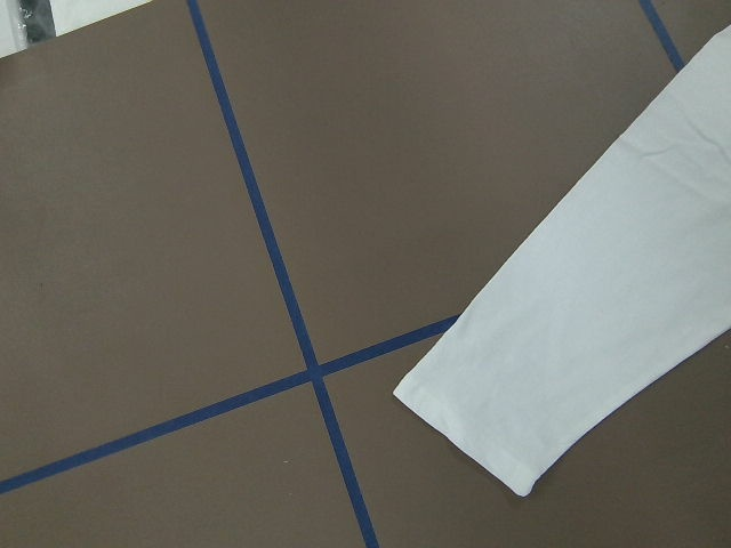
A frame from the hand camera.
Q1. distance from camera to the surface at (377, 67)?
a. 498 millimetres
b. 2372 millimetres
c. 1087 millimetres
d. 5176 millimetres
A1. a

Q2. distance from camera to the surface at (428, 106)?
a. 488 millimetres
b. 115 millimetres
c. 56 millimetres
d. 237 millimetres
A2. a

Q3. distance from camera to the surface at (251, 223)?
a. 479 millimetres
b. 1039 millimetres
A3. a

Q4. distance from camera to the surface at (581, 81)?
a. 2250 millimetres
b. 1041 millimetres
c. 4862 millimetres
d. 482 millimetres
A4. d

Q5. distance from camera to the surface at (652, 42)?
a. 263 millimetres
b. 484 millimetres
c. 890 millimetres
d. 143 millimetres
A5. b

Q6. distance from camera to the surface at (351, 271)?
a. 465 millimetres
b. 298 millimetres
A6. a

Q7. Find the distance between the surface at (696, 363) and the camera.
a. 431 millimetres
b. 754 millimetres
A7. a

